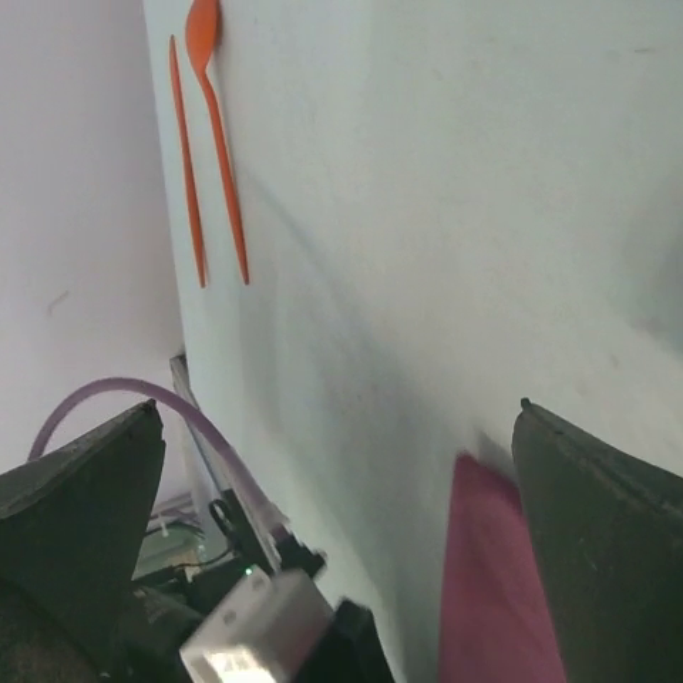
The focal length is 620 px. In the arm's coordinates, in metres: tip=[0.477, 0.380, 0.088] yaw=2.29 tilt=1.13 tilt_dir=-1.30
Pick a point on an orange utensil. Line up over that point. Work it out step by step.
Orange utensil: pixel (202, 49)
Going straight down, the gripper lands at: (546, 350)
Offset right in the picture ~ -0.263 m
Offset up in the picture ~ 0.069 m
Picture right, in the arm's axes = (cos(yaw), sin(yaw)) = (cos(2.29), sin(2.29)) = (-0.659, 0.752)
Picture up, in the arm's axes = (-sin(yaw), cos(yaw)) = (-0.752, -0.659)
Move = offset right * picture right + offset up * picture up = -0.263 * (-0.659, 0.752) + 0.069 * (-0.752, -0.659) = (0.121, -0.243) m
New position = tip + move = (0.477, 0.380) + (0.121, -0.243) = (0.598, 0.137) m
Distance to move = sqrt(0.121**2 + (-0.243)**2) = 0.271 m
Already lined up (within 0.02 m)? 0.271 >= 0.02, so no
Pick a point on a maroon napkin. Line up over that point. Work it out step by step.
Maroon napkin: pixel (495, 625)
Going straight down, the gripper lands at: (546, 350)
Offset right in the picture ~ 0.003 m
Offset up in the picture ~ -0.115 m
Picture right, in the arm's axes = (cos(yaw), sin(yaw)) = (cos(2.29), sin(2.29)) = (-0.659, 0.752)
Picture up, in the arm's axes = (-sin(yaw), cos(yaw)) = (-0.752, -0.659)
Move = offset right * picture right + offset up * picture up = 0.003 * (-0.659, 0.752) + (-0.115) * (-0.752, -0.659) = (0.085, 0.078) m
New position = tip + move = (0.477, 0.380) + (0.085, 0.078) = (0.562, 0.458) m
Distance to move = sqrt(0.085**2 + 0.078**2) = 0.115 m
Already lined up (within 0.02 m)? 0.115 >= 0.02, so no
